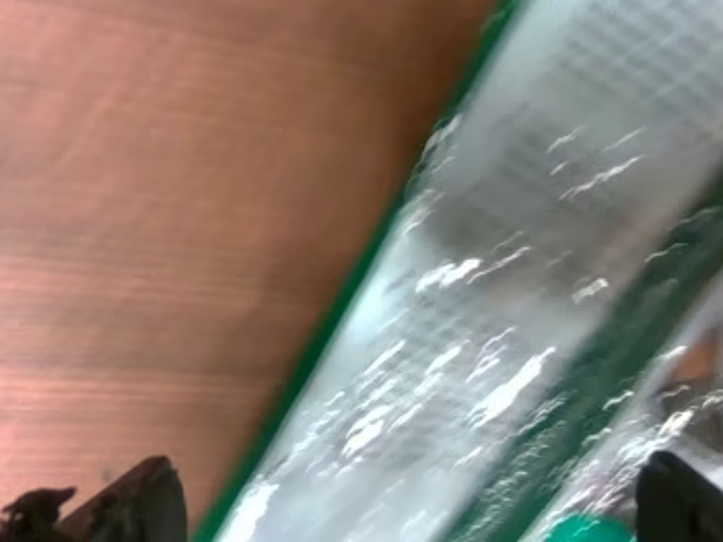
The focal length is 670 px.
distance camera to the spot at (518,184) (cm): 12.8
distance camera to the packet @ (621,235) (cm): 13.6
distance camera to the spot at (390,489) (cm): 14.6
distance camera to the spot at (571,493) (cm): 15.9
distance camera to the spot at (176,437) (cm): 13.9
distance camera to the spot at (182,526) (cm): 8.9
